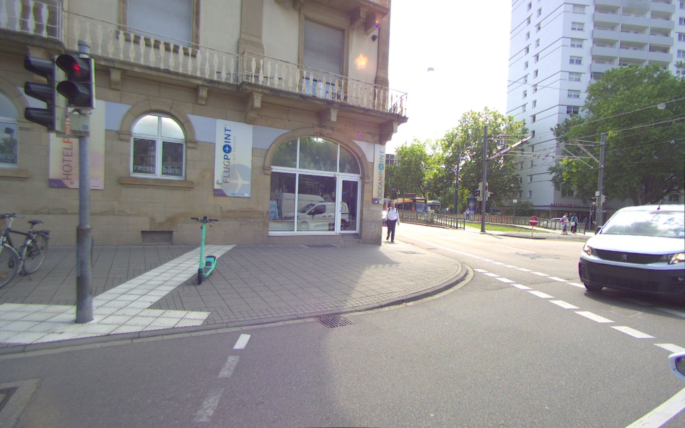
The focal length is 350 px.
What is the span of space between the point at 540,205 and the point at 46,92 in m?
67.8

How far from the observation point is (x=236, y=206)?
1092 centimetres

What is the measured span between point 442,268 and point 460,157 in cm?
6644

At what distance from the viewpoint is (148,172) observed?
9.86 metres

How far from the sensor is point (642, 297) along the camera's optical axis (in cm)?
644

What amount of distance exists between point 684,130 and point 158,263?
52300 mm

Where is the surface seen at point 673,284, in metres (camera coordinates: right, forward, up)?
(5.66, 6.06, -1.13)

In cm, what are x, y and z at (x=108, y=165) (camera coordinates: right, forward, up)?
(-619, 921, 128)

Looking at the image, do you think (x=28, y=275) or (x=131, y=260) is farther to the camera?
(x=131, y=260)

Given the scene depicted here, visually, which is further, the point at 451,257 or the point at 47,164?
the point at 451,257

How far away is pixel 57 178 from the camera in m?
8.64

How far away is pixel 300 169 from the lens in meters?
12.2

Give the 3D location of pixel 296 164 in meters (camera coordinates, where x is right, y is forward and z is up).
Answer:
(-1.68, 12.17, 1.74)

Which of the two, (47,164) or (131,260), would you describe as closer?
(131,260)

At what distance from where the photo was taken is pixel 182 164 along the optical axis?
10.3 m

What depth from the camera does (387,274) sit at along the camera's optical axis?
25.4 ft

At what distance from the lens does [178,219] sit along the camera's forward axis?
10.1 meters

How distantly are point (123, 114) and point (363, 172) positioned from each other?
7.75m

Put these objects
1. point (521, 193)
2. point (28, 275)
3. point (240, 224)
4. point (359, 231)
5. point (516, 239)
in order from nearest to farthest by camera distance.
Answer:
1. point (28, 275)
2. point (240, 224)
3. point (359, 231)
4. point (516, 239)
5. point (521, 193)

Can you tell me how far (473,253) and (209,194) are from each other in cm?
941

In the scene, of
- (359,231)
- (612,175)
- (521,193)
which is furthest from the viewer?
(521,193)

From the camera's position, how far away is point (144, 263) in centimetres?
726

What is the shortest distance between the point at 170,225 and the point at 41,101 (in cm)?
633
